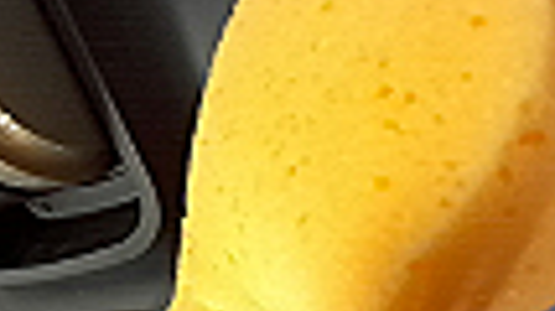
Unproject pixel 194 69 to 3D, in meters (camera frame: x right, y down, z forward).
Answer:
(-0.039, -0.041, 0.216)

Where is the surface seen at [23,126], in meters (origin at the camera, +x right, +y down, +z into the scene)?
(-0.103, -0.012, 0.182)

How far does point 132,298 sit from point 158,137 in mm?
109

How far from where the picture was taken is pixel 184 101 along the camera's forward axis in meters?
0.222

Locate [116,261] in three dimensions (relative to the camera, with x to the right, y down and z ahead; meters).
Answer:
(-0.085, 0.056, 0.238)

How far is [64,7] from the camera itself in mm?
196

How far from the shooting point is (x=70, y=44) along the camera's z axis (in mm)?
201

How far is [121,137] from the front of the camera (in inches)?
8.23

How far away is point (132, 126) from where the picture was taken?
0.690 ft

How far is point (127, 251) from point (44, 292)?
0.363 ft

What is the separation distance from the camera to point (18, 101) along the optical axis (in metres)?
0.183

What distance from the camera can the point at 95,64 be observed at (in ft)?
0.664

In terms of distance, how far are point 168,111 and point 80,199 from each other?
0.137 m

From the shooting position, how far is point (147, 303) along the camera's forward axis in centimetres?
26.2

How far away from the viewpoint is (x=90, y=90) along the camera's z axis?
0.207 metres

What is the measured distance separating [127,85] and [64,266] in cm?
11.7

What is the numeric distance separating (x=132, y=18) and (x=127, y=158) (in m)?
0.065
